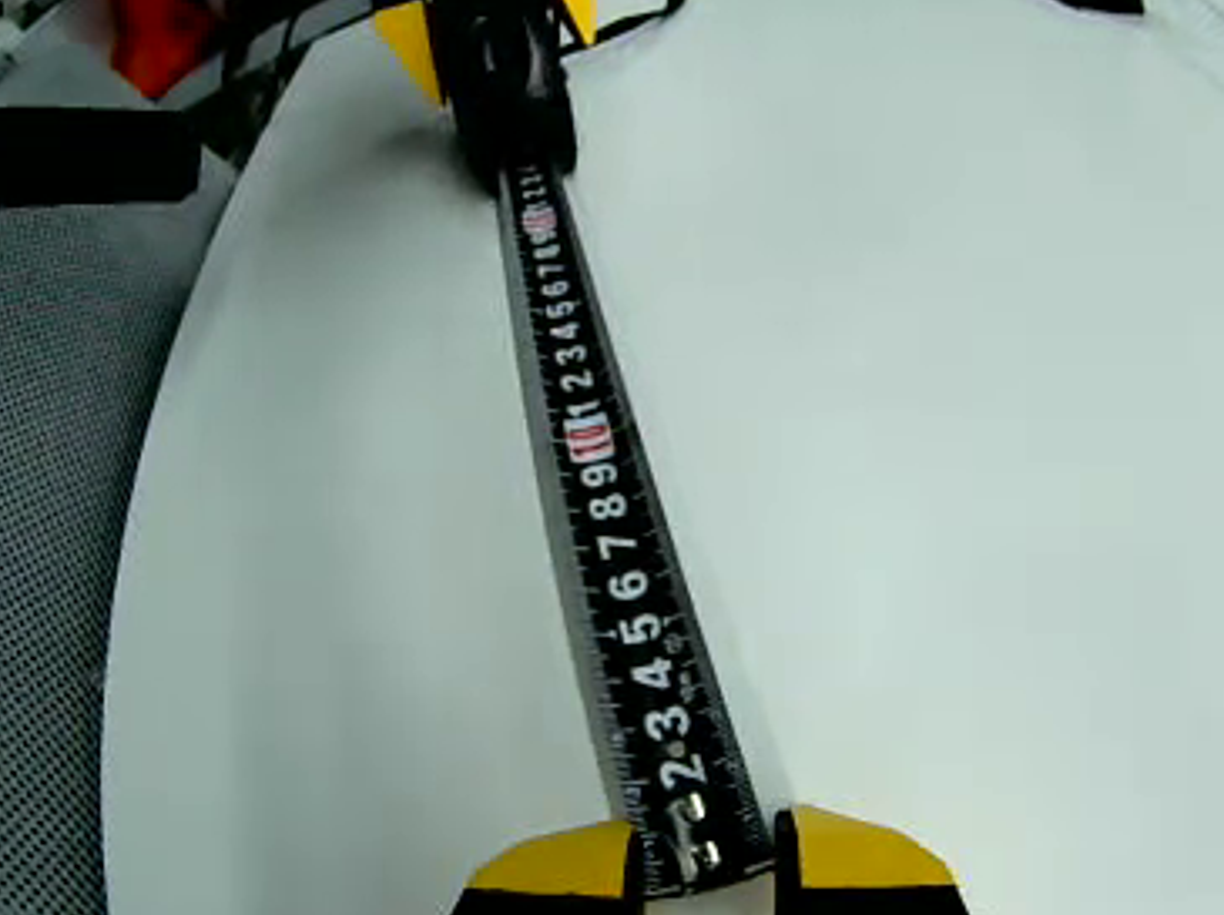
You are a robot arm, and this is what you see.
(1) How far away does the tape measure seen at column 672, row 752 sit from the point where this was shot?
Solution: 12.5 cm
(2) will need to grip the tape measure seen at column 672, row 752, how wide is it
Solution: 2.7 cm
